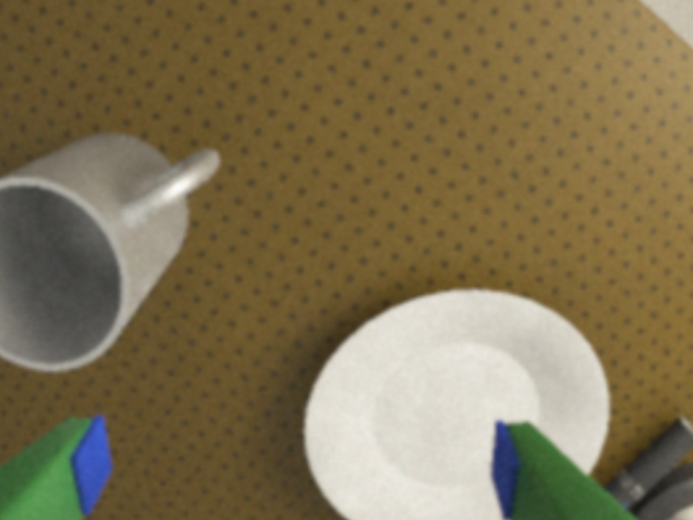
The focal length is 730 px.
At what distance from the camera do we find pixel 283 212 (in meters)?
0.375

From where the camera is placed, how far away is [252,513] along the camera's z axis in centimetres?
43.6

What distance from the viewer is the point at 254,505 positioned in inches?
17.08

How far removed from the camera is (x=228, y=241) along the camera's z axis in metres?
0.380

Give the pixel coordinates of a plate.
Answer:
(440,411)

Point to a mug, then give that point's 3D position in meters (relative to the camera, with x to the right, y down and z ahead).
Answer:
(58, 257), at (-0.154, -0.001, 0.372)

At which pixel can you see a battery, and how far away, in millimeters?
(652, 463), 403 millimeters

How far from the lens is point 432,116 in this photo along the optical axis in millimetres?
358

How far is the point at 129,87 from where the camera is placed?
354 millimetres

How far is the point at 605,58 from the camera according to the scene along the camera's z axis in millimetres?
348
